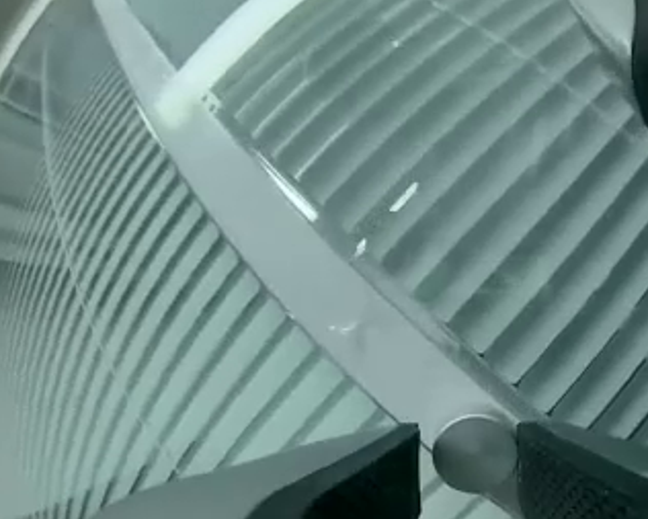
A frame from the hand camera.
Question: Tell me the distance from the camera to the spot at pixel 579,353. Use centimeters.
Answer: 11.6 centimetres.

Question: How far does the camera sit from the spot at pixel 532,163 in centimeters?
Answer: 14.1 centimetres.

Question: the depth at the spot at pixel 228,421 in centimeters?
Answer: 19.7 centimetres.

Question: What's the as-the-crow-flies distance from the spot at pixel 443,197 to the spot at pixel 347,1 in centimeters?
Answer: 19.0 centimetres.

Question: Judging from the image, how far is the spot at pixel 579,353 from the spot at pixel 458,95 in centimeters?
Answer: 16.9 centimetres.

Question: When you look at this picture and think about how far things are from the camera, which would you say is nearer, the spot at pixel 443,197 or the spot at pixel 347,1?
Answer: The spot at pixel 443,197.

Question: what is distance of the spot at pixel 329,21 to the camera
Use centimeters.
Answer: 21.8 centimetres.

